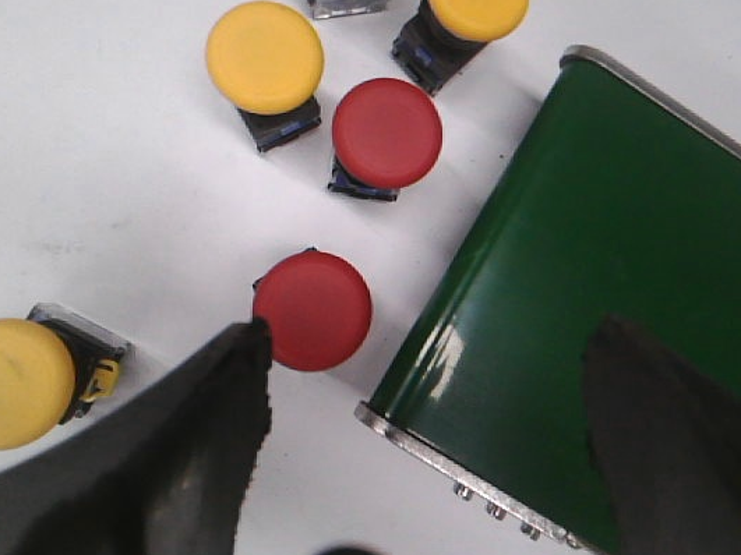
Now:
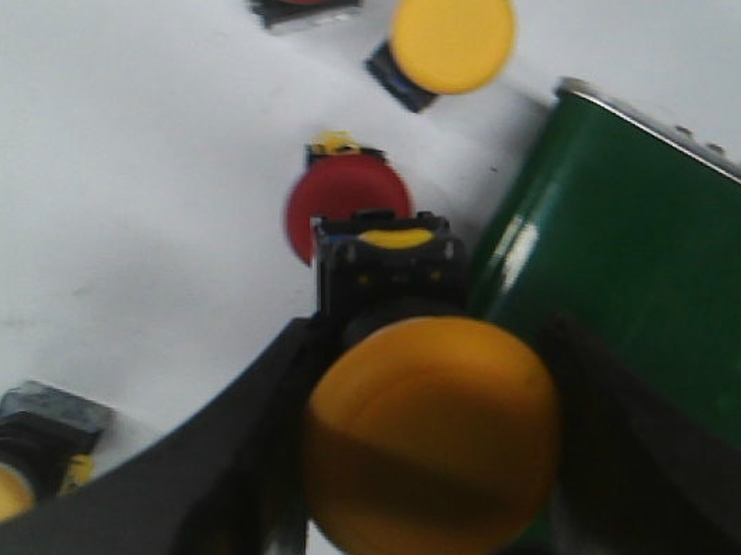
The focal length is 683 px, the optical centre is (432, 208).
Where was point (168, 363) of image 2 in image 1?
[189, 301]
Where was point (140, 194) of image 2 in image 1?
[183, 143]
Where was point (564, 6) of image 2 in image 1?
[564, 19]
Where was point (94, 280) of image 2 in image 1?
[131, 217]
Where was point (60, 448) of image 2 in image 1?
[91, 350]
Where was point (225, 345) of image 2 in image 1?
[244, 289]
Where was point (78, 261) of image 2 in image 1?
[120, 197]
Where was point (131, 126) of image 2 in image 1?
[184, 83]
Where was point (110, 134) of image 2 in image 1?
[164, 88]
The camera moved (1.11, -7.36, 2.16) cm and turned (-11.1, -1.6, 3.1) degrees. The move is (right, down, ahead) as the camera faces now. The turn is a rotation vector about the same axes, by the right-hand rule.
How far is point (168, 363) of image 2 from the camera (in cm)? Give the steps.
Match in image 1: (189, 301)
Lens distortion: small
Corrected for the turn = (189, 301) rotated by (11.1, 1.6, -3.1) degrees = (214, 180)
Parallax in y = 180 - 363 = -183 px
Pixels from centre = 180 - 208 = -28 px
Depth = (focal length * move down - pixels from centre * move ahead) / parallax = (683 * (-7.36) - (-28) * 2.16) / (-183) = (-5026.88 - (-60.48)) / (-183) = -4966.4 / (-183) = 27.1 cm
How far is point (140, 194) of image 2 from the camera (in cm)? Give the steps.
Match in image 1: (183, 143)
Lens distortion: small
Corrected for the turn = (183, 143) rotated by (11.1, 1.6, -3.1) degrees = (189, 20)
Parallax in y = 20 - 194 = -174 px
Pixels from centre = 20 - 208 = -188 px
Depth = (focal length * move down - pixels from centre * move ahead) / parallax = (683 * (-7.36) - (-188) * 2.16) / (-174) = (-5026.88 - (-406.08)) / (-174) = -4620.8 / (-174) = 26.6 cm
